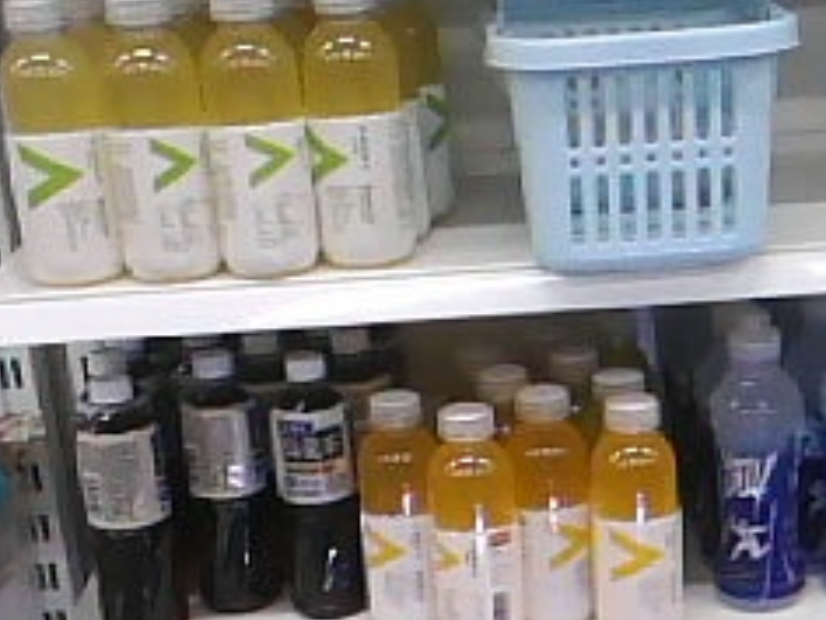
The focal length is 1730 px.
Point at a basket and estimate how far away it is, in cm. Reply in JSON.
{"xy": [645, 78], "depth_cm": 108.0}
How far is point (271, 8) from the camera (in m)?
1.14
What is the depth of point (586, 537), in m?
1.29
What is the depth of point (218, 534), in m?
1.36
